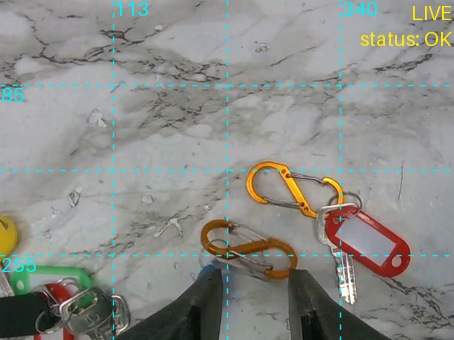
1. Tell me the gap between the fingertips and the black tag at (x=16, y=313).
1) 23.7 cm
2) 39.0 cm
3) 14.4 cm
3
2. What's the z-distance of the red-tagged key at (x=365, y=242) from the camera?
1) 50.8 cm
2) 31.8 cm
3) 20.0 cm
3
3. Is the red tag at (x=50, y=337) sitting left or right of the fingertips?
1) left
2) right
1
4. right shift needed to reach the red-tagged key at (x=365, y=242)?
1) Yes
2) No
1
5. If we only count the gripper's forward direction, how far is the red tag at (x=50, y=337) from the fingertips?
0.8 cm
